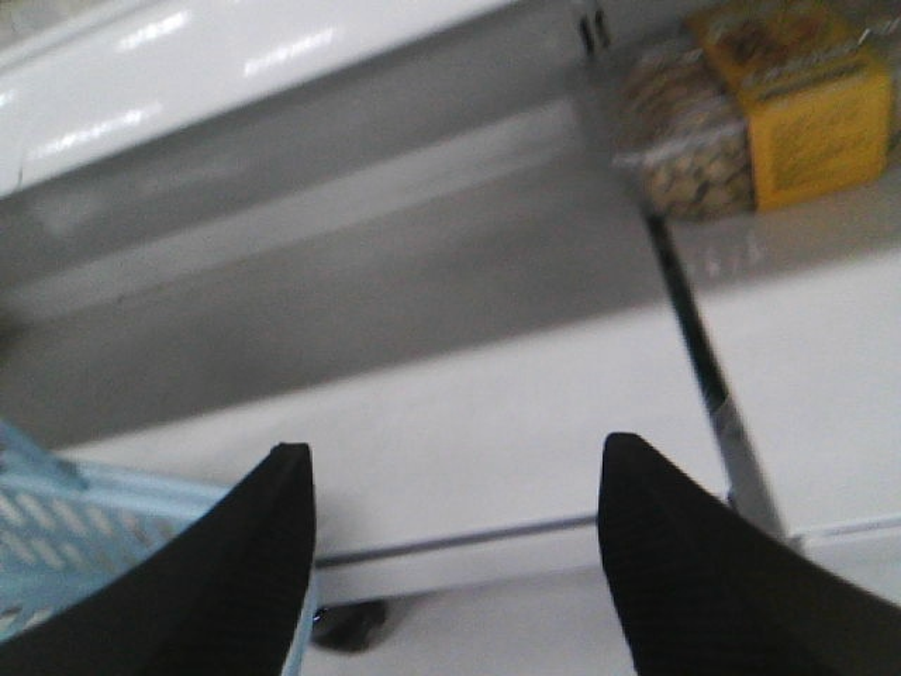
Q: Using the camera on the wrist, should the hand be nudged up or down to point right at the light blue basket? Answer in a sentence.
A: In the gripper's camera frame, the direction toward the light blue basket is down.
Q: How far forward until the jaws are level with the light blue basket? Answer in a sentence.
A: Looking down the gripper's axis, the fingertips are behind the light blue basket by 0.202 meters.
Q: Is the target, the light blue basket, left or right of where the fingers are? Answer in a sentence.
A: Horizontally, the light blue basket is offset from the gripper to the left.
